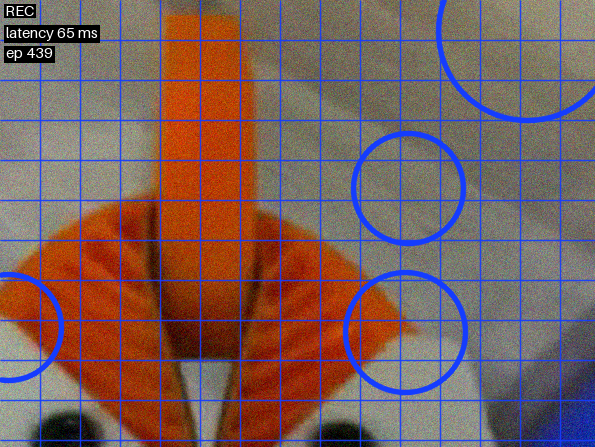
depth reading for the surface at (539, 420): 14.1 inches
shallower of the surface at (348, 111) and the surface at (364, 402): the surface at (364, 402)
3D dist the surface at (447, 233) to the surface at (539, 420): 3.3 inches
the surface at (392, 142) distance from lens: 12.3 inches
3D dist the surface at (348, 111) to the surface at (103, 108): 3.1 inches
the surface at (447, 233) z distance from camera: 12.9 inches
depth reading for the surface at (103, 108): 11.7 inches
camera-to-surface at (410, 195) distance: 12.6 inches
